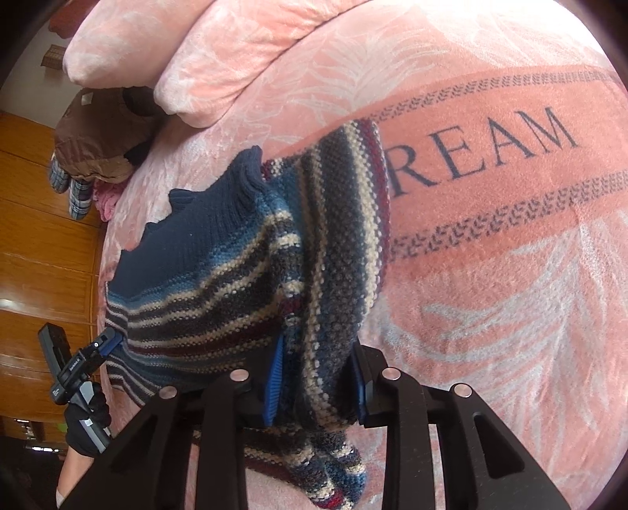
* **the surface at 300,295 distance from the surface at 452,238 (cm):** 9.0
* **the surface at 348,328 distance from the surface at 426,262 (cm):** 6.2
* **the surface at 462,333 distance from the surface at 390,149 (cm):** 12.9
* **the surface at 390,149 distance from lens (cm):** 15.0
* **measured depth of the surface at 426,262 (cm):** 12.6
